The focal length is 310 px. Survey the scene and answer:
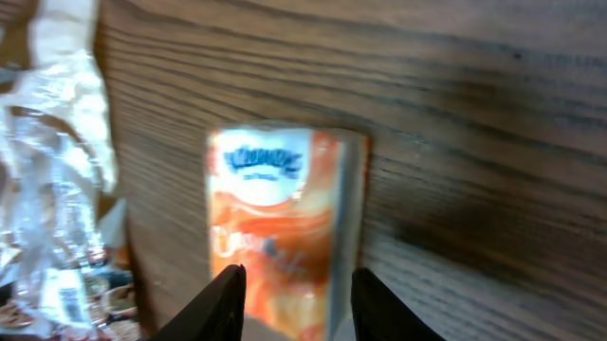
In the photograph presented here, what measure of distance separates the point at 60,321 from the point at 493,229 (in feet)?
0.803

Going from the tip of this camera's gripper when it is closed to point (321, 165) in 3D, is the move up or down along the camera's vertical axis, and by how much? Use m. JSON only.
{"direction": "up", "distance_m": 0.036}

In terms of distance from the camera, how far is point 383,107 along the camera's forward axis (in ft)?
0.340

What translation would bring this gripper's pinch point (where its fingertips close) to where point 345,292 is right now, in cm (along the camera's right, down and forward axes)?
(1.7, 1.0, 1.7)

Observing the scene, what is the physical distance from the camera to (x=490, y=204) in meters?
0.094

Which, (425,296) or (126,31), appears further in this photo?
(126,31)

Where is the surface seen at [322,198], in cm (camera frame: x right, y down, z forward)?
(0.7, 0.9, 9.5)

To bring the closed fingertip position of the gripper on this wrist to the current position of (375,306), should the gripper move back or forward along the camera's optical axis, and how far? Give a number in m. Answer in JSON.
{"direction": "back", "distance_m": 0.026}

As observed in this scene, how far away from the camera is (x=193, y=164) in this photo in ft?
0.498

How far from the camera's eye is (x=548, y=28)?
80 mm

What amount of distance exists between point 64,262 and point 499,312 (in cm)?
22.0

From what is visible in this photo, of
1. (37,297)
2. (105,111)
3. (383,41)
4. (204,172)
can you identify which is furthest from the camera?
(37,297)

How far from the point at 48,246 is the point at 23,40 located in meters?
0.123

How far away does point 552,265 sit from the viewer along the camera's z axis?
0.089 metres

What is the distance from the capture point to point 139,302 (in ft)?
0.651

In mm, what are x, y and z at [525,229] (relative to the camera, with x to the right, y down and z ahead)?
(67, 18, 91)

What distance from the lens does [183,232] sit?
164 mm

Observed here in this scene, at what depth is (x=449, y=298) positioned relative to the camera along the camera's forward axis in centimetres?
10.5

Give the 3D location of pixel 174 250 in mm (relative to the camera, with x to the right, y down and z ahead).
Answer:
(-71, 45, 171)

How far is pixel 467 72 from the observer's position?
0.091 metres

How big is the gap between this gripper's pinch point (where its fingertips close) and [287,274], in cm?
0.9

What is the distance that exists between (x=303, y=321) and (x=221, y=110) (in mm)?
92

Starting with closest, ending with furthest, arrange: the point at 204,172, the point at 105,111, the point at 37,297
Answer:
1. the point at 204,172
2. the point at 105,111
3. the point at 37,297

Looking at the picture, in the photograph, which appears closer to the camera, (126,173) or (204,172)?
(204,172)

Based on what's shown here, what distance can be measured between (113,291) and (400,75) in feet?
0.632

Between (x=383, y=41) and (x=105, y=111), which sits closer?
(x=383, y=41)
